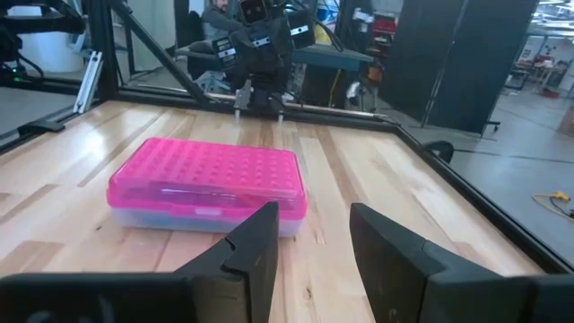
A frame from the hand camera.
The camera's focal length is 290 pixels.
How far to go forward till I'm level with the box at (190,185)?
0.178m
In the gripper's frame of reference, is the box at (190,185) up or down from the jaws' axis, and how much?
0.071m down
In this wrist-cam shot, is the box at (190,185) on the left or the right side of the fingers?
Left
